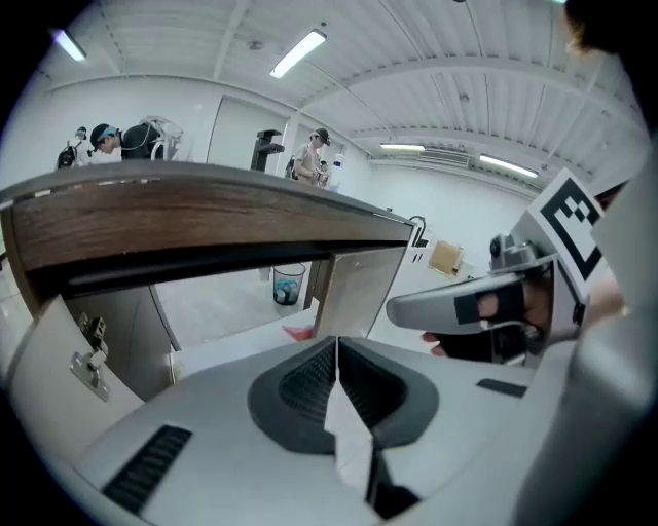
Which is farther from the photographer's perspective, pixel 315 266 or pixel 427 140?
pixel 427 140

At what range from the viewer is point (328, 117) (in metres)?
3.082

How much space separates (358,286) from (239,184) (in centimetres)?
31.8

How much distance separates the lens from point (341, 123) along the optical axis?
3311 millimetres

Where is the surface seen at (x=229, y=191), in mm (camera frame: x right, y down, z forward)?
(-85, -59, 110)

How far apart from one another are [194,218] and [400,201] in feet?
16.998

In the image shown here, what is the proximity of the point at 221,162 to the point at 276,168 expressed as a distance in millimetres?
1248

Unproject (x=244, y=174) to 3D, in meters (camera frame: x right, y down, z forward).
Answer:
(-0.075, -0.076, 0.113)

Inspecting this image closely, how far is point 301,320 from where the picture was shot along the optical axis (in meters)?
0.673

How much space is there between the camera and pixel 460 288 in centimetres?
8.9

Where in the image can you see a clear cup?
(288, 286)

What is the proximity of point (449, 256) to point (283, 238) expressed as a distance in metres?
4.079

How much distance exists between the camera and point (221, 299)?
3.054ft

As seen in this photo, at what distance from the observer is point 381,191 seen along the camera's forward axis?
477.2 centimetres

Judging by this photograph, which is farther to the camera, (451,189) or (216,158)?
(451,189)

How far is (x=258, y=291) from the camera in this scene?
3.709ft

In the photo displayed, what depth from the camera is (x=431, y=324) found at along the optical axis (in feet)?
0.335
